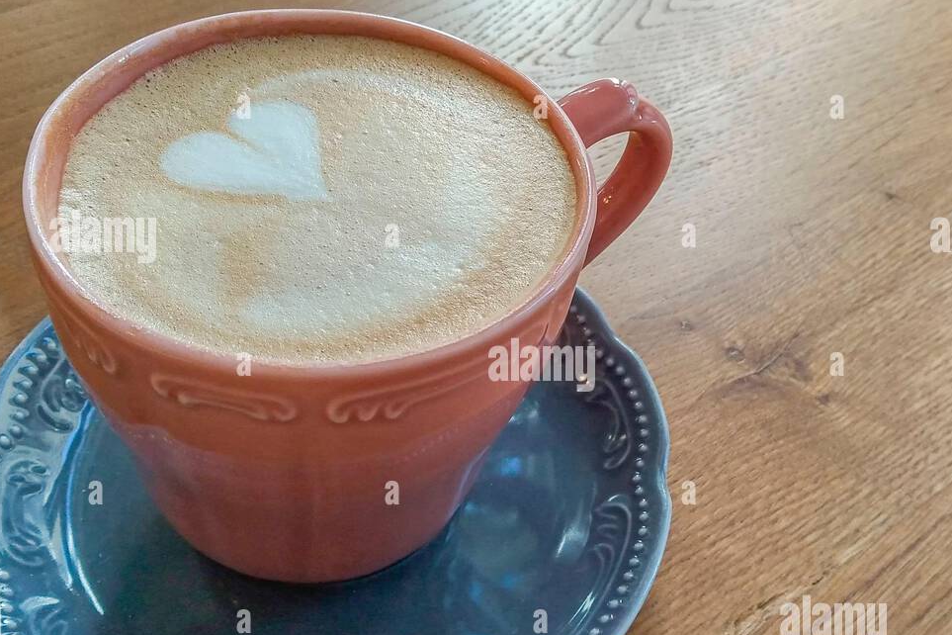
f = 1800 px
**Does a 1.6 inches opening suffice to grasp the red ceramic cup across its width? Return JSON.**
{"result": false}

**Estimate the camera's range to the white heart shape in foam. Give it in inches. No need to be exact. Return JSON.**
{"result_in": 13}

**Please compute the straight-line distance between the cup handle at <635, 160> and the white heart shape in foam at <253, 155>. Give it in inches. No need to be exact. Return JSON.**
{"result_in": 3}

**Along whichever side is longest, how long is the white heart shape in foam (inches)? No need to be exact. Return JSON.**
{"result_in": 1}

